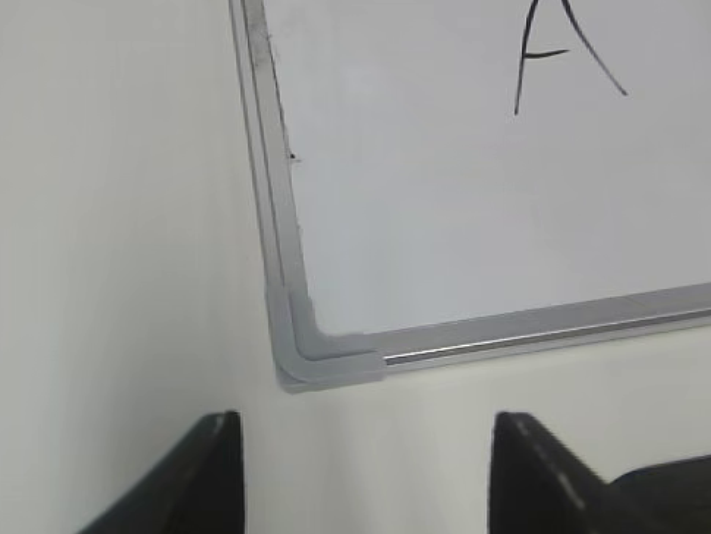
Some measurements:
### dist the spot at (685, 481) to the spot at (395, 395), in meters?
0.123 meters.

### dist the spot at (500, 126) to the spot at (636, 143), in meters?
0.067 meters.

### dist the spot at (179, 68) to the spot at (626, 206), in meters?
0.239 meters.

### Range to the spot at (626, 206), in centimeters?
35.1 centimeters.

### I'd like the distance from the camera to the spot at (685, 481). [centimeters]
30.1 centimeters.

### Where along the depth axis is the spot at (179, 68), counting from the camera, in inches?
15.2 inches.

